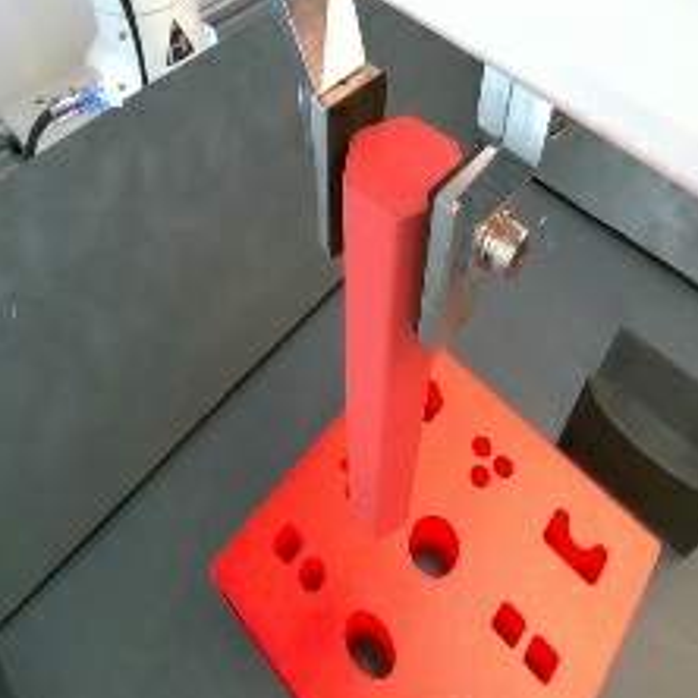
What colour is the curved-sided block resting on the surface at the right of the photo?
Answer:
The block is dark grey, close to black.
From the camera, how far is the point at (331, 649) in cm? A rough figure will do. Don't use digits.
Answer:
Thirty-one centimetres
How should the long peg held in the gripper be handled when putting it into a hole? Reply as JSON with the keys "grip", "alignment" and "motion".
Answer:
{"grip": "hold it firmly by its flat sides near the top", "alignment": "keep it upright and turn it to match the shape of the hole", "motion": "lower it slowly and stop if it jams"}
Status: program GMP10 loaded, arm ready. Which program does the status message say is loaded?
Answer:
Program GMP10
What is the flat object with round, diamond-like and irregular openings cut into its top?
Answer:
It is a board with shaped holes, like one used for peg insertion.
whether the point at (1, 400) is farther from the viewer than the point at (347, 256)
Answer:
Yes
Tell me the distance between the camera and the red block @ (444, 595). Give it in cm. A rough figure will do. Don't use digits.
Answer:
Thirty-three centimetres
